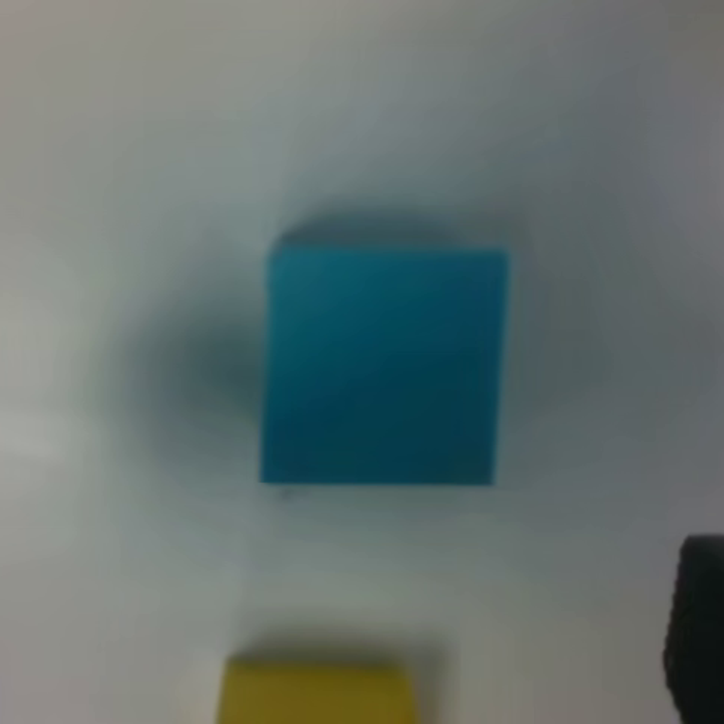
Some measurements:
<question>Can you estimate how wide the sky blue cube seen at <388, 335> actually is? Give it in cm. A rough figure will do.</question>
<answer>4 centimeters.</answer>
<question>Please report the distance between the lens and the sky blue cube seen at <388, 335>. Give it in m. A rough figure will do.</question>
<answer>0.15 meters.</answer>
